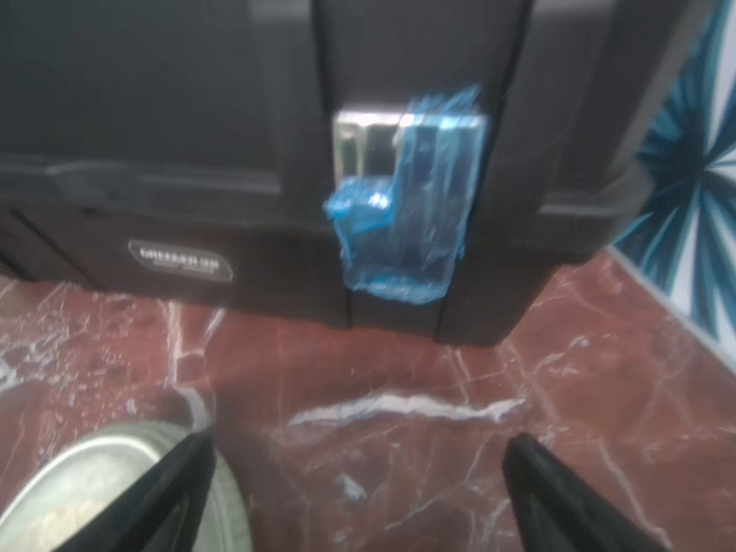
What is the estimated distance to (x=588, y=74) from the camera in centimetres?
8.0

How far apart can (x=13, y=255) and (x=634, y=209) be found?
0.350m

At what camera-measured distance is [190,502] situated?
3.30 inches

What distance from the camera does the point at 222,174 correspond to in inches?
4.72

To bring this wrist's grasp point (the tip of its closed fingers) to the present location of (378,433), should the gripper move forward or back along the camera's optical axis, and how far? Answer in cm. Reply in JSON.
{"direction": "forward", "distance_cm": 7.2}

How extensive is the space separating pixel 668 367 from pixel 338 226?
214 millimetres

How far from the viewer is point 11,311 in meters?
0.221

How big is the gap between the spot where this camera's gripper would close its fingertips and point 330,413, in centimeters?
8.4

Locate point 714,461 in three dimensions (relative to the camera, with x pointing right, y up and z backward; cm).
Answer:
(17.0, -8.5, -16.0)

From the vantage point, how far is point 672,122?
24.6 cm

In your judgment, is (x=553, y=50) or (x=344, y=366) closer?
(x=553, y=50)

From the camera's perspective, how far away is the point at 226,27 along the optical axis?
0.088 metres

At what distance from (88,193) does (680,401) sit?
0.315 meters

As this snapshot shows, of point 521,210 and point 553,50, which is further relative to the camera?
point 521,210

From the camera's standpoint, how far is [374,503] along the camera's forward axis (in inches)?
5.88

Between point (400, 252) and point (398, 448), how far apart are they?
102 mm

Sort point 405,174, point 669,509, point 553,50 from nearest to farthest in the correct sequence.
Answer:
point 553,50 → point 405,174 → point 669,509

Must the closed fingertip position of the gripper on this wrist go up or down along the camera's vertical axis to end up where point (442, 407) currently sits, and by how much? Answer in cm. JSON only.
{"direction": "down", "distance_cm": 1.9}

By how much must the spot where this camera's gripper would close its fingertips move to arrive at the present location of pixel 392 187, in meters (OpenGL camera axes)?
(0.011, 0.076, -0.006)

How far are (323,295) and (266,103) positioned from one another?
0.097m

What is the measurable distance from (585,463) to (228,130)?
21.5 cm

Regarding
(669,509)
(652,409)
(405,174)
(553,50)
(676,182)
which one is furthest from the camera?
(676,182)

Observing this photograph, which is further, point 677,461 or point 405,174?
point 677,461

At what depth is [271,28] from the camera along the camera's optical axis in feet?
0.271

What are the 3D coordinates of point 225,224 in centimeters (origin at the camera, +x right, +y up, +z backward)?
(-6.1, 2.1, -13.1)

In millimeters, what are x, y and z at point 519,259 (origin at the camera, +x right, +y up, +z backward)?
(58, 6, -123)

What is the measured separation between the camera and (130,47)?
0.316 feet
